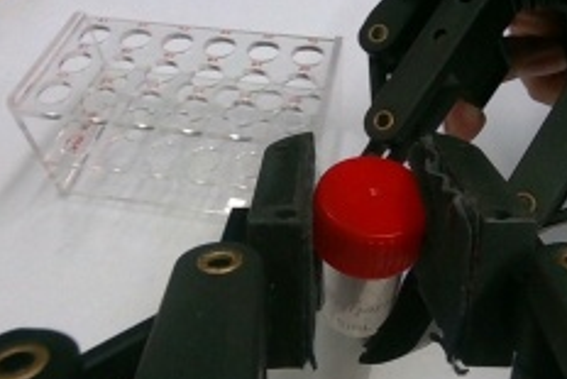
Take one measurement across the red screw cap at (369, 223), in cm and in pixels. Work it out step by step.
Actual size ≈ 2.1 cm
Edges: (366, 157), (372, 277)
Apparent size = √((372 − 366)² + (277 − 157)²) = 120 px
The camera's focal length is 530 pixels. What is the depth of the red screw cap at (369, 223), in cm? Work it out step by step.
Distance from the camera = focal length × actual size ÷ apparent size = 530 × 2.1 ÷ 120 = 9.3 cm
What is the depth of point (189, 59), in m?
0.28
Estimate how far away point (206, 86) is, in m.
0.27
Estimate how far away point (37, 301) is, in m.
0.27
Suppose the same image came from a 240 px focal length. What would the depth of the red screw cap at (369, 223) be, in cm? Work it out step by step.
Distance from the camera = focal length × actual size ÷ apparent size = 240 × 2.1 ÷ 120 = 4.2 cm
